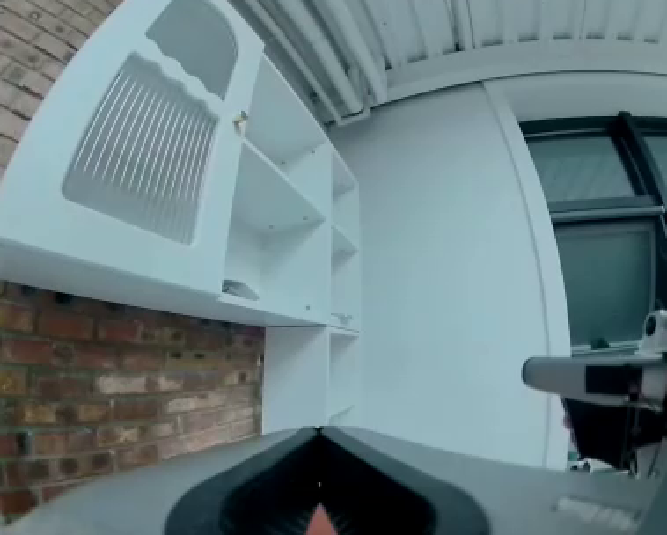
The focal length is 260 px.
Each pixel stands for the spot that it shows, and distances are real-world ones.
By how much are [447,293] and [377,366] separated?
0.469 metres

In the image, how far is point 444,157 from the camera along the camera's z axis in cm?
134.9

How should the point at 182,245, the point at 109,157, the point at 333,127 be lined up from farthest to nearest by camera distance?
1. the point at 333,127
2. the point at 182,245
3. the point at 109,157

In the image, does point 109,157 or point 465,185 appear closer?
point 109,157

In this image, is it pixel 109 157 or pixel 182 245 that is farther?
pixel 182 245

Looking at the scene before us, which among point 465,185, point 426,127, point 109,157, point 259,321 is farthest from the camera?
point 426,127

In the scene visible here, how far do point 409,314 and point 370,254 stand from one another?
362 millimetres

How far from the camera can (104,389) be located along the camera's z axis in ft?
1.334

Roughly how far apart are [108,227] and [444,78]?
1814 millimetres

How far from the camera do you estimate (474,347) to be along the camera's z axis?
105.0 centimetres

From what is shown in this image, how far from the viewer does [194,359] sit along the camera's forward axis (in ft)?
2.088

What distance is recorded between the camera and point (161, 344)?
1.821ft

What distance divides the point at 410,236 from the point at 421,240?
0.055m

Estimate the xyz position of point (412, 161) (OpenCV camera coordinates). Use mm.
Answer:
(441, -593, 1419)

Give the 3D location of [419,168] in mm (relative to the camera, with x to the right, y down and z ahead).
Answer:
(469, -542, 1389)

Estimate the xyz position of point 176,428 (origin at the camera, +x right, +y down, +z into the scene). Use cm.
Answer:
(-39.8, 41.1, 54.0)

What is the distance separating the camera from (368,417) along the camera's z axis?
1.128 m

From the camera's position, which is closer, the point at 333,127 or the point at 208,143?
the point at 208,143

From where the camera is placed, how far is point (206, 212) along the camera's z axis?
1.201 feet

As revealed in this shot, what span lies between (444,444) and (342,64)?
2.140 metres

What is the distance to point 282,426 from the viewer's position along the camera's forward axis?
0.692m

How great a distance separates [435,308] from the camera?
116.1cm

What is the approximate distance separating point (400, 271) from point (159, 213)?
3.673 ft
